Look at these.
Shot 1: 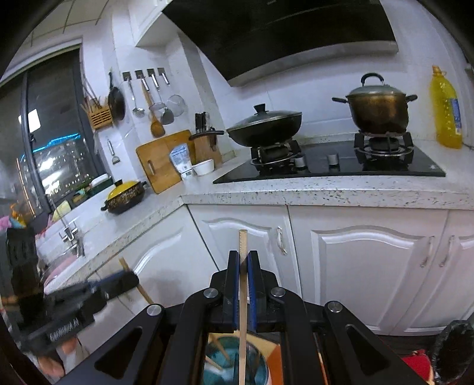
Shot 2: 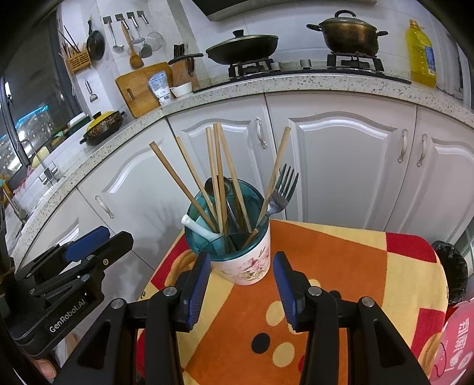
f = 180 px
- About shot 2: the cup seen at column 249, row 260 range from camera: 229mm
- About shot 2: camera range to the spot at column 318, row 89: 349mm
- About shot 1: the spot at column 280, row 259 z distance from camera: 603mm
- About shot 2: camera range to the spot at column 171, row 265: 372mm
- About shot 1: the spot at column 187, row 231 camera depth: 770mm
